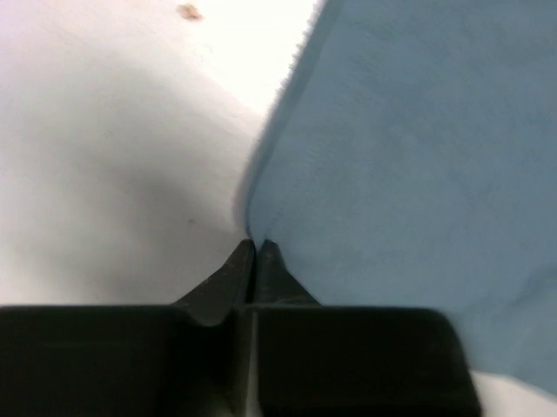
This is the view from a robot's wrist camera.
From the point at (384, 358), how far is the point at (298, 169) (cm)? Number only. 11.3
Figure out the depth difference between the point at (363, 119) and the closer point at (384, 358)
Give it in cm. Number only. 10.6
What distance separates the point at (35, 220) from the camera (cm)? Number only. 13.7
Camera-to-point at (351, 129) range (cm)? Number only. 13.8
